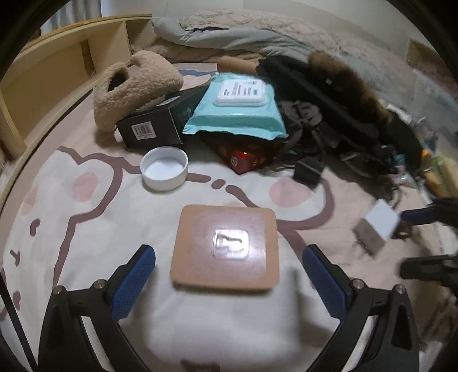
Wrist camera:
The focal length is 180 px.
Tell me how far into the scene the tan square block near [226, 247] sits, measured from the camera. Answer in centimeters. 12.2 centimeters.
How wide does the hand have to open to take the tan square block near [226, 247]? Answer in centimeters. 7.6 centimeters.
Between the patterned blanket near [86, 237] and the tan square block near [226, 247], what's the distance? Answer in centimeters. 13.6 centimeters.
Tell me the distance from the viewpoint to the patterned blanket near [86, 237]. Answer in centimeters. 12.7 centimeters.
